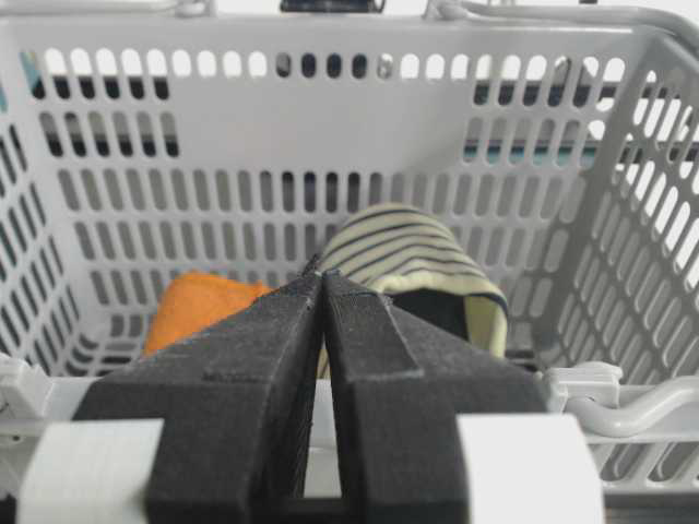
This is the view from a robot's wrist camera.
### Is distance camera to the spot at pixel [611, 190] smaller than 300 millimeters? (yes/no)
no

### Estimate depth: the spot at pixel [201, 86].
Looks like 429 millimeters.

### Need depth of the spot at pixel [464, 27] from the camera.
The depth is 402 millimeters.

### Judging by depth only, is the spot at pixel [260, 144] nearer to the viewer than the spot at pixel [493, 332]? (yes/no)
no

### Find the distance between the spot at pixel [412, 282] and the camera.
Maybe 380 millimeters.

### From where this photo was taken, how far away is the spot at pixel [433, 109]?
It's about 442 millimeters away.

